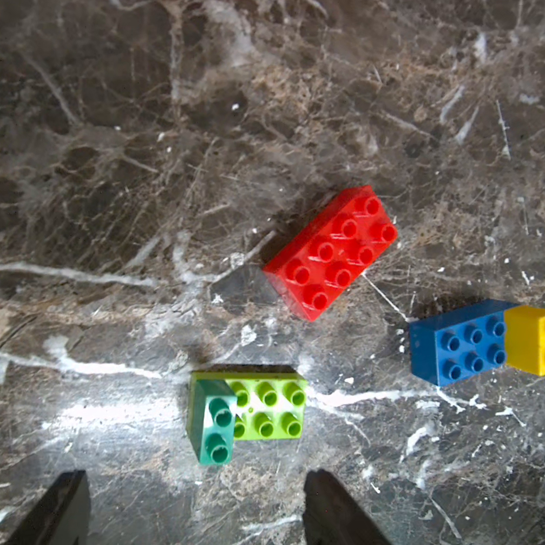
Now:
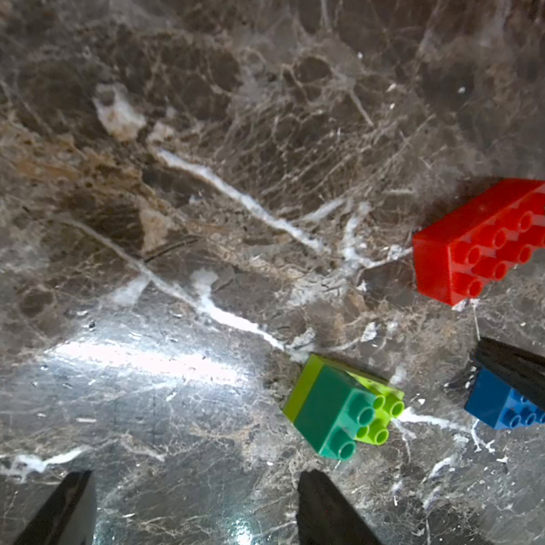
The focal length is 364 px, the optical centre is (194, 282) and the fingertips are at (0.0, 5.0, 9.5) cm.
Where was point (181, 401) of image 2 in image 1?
[79, 448]
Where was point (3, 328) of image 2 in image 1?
out of view
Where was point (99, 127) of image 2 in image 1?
out of view
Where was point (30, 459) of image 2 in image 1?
out of view
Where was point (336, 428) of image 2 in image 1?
[208, 436]
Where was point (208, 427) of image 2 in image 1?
[117, 465]
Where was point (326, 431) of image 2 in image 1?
[200, 441]
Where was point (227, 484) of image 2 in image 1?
[161, 512]
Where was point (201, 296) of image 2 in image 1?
[60, 358]
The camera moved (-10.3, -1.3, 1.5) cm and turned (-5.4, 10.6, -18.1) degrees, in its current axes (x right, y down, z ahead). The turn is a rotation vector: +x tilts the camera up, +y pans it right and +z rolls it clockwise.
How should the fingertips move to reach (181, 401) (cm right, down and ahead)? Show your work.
Same point in image 1: (79, 448)
Lens distortion: small
Corrected for the turn = (79, 448) rotated by (5.4, -10.6, 18.1) degrees = (-39, 365)
Disparity in x = -39 - 181 = -220 px
Pixels from centre = -39 - 194 = -233 px
Depth = (focal length * move right - pixels from centre * move ahead) / disparity = (364 * (-10.3) - (-233) * 1.5) / (-220) = (-3749.2 - (-349.5)) / (-220) = -3399.7 / (-220) = 15.5 cm
Right of the camera: about -0.6 cm
Down from the camera: about 4.7 cm
Offset = (right, down, depth) - fingertips = (-0.6, 4.7, 15.5) - (0.0, 5.0, 9.5) = (-0.6, -0.3, 6.0) cm
Between the fingers? no
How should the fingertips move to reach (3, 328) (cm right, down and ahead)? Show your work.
Same point in image 1: out of view, so can't triangulate
Depth: about 12.3 cm
Right of the camera = (x - centre x) * depth / focal length = (3 - 194) * 12.3 / 364 = -6.5 cm
Down from the camera = (y - centre y) * depth / focal length = (328 - 282) * 12.3 / 364 = 1.6 cm
Offset = (right, down, depth) - fingertips = (-6.5, 1.6, 12.3) - (0.0, 5.0, 9.5) = (-6.5, -3.4, 2.8) cm
Between the fingers? no
